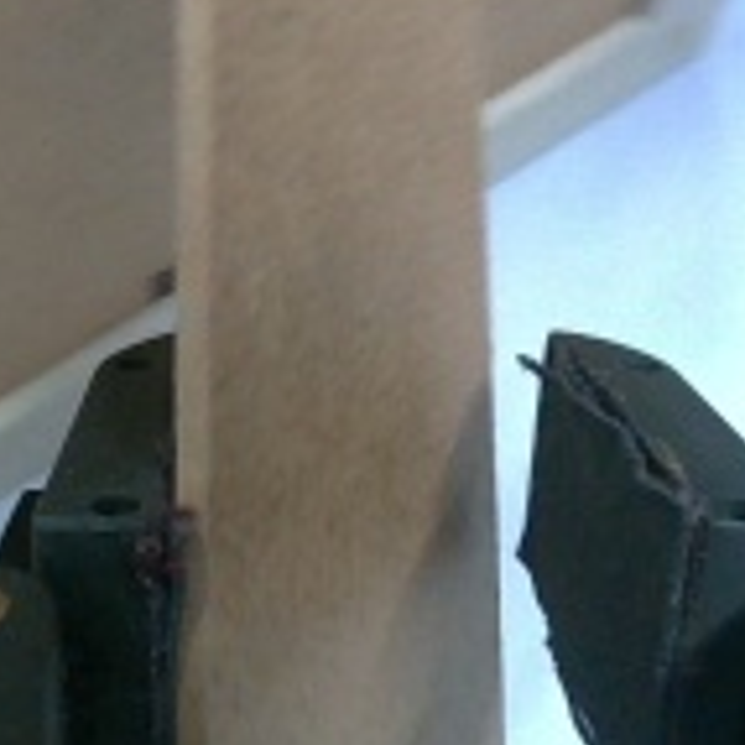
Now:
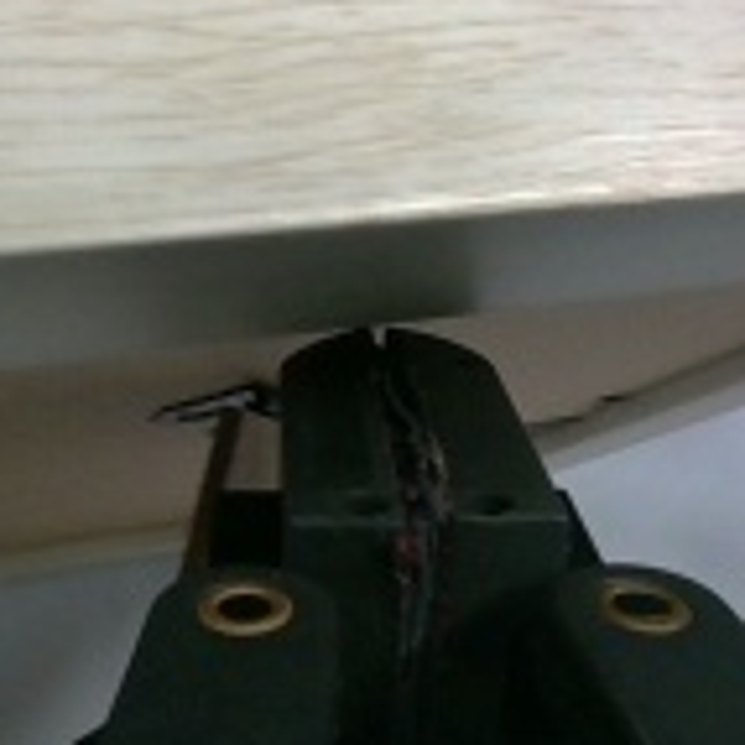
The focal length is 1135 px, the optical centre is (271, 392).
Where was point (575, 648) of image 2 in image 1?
on the gripper
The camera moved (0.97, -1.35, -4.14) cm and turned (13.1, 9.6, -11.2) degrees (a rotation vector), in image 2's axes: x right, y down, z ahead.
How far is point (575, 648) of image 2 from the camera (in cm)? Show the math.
In image 1: it moves with the camera, so can't triangulate
Depth ~ 7.0 cm
